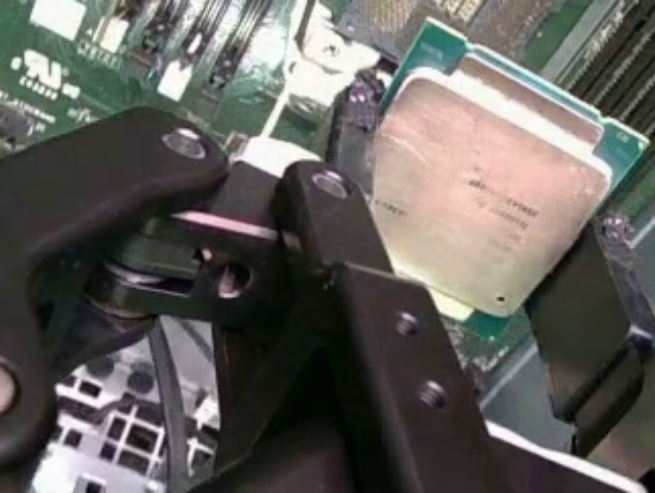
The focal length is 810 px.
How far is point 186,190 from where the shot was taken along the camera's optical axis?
103mm

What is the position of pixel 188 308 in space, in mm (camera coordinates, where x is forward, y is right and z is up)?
(108, -18, -8)

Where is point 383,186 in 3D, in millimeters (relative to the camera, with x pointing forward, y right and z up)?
(146, 10, 11)

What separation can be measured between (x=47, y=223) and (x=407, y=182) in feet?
0.243

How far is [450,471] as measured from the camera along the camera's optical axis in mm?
71

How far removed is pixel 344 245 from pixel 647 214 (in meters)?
0.183

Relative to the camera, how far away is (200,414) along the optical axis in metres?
0.335

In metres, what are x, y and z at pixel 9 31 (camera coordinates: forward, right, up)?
(0.242, -0.092, 0.062)

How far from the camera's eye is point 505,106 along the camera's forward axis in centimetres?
14.1

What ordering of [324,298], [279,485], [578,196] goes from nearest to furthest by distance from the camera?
[279,485]
[324,298]
[578,196]

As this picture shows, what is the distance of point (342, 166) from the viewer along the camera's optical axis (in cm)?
12.8

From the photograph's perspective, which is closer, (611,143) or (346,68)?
(611,143)

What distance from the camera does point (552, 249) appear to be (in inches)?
5.86

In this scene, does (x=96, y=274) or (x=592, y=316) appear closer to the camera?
(x=96, y=274)

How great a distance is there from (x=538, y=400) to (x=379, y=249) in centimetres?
18.8

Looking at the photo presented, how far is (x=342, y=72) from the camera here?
23.3 cm

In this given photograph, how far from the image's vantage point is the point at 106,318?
0.105m

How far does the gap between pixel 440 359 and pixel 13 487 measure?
42mm

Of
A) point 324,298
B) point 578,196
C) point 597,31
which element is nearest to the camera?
point 324,298

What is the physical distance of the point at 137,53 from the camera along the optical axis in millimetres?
223

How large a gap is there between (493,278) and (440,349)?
2.79 inches

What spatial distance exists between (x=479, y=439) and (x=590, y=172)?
0.079 m

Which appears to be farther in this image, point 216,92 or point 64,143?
point 216,92
